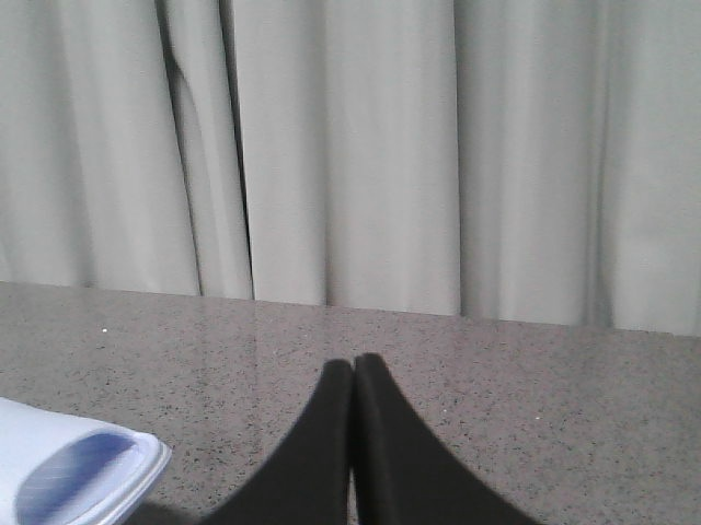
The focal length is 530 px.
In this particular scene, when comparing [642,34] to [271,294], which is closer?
[642,34]

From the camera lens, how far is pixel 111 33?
635 millimetres

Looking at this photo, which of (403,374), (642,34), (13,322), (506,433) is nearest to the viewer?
(506,433)

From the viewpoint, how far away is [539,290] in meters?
0.616

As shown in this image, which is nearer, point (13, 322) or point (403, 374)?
point (403, 374)

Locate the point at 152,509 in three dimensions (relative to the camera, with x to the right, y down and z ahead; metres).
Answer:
(-0.127, 0.163, 0.341)

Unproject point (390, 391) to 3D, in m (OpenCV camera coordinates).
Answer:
(0.006, 0.025, 0.096)

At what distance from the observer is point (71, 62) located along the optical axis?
68.7cm

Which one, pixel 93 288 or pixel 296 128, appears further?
pixel 93 288

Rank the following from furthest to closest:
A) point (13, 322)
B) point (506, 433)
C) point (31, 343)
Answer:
point (13, 322)
point (31, 343)
point (506, 433)

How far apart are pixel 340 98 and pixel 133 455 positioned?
46.5cm

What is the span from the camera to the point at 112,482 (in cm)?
26.3

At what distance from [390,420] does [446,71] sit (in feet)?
1.795

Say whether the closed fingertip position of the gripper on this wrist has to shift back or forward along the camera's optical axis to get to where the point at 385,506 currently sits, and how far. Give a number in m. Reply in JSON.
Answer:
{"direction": "back", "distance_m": 0.053}

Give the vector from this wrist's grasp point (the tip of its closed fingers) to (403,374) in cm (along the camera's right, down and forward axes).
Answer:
(4.5, 8.4, 38.6)

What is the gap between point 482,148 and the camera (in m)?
0.601

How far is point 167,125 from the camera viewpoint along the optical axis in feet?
2.179

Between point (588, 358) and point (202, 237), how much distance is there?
0.476 metres

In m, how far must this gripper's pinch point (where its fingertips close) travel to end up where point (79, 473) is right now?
0.223

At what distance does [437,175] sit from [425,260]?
0.332 ft

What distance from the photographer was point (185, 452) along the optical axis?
39.6 centimetres

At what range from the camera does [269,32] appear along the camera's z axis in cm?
59.8

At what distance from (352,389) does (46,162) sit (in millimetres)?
746

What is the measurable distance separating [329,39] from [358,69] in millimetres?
48

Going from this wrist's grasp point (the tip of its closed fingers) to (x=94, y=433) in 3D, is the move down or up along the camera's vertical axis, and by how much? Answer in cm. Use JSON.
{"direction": "down", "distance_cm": 6.4}

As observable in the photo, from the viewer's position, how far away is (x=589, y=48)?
0.557 m

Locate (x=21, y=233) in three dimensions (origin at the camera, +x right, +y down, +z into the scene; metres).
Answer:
(-0.456, -0.024, 0.740)
